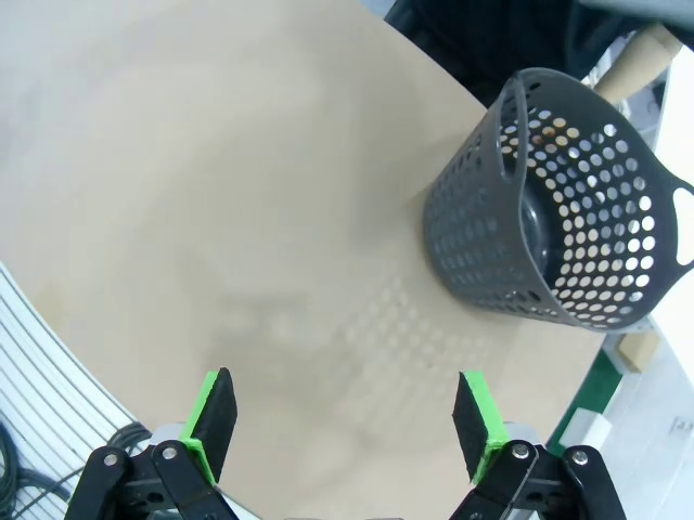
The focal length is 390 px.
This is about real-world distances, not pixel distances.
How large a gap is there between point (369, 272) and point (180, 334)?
0.716 ft

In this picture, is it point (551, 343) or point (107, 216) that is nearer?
point (107, 216)

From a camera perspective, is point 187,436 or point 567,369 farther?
point 567,369

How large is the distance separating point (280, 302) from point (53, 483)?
48.7 cm

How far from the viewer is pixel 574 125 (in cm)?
34.5

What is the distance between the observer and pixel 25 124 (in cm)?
36.2

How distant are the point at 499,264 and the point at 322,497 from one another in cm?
32.0

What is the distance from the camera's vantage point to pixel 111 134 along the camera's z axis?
39.1 centimetres

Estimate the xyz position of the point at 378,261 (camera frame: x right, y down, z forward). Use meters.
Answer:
(0.036, -0.008, 0.447)

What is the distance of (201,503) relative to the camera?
7.4 centimetres

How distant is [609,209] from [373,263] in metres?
0.284

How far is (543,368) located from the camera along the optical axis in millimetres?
485

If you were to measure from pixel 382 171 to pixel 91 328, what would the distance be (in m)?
0.381

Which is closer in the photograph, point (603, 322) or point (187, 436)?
point (187, 436)

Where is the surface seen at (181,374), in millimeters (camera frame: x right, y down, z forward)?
(-176, 112, 382)

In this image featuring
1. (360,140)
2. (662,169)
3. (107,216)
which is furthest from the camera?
(360,140)

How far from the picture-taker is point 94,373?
1.172 ft

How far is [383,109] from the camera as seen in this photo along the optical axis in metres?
0.472

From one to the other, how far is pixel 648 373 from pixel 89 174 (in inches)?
74.95

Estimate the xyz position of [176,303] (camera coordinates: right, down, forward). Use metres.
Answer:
(-0.181, 0.037, 0.390)

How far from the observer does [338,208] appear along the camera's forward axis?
44.3cm

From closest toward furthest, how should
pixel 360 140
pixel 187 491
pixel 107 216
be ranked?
1. pixel 187 491
2. pixel 107 216
3. pixel 360 140

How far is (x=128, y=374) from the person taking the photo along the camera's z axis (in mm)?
368
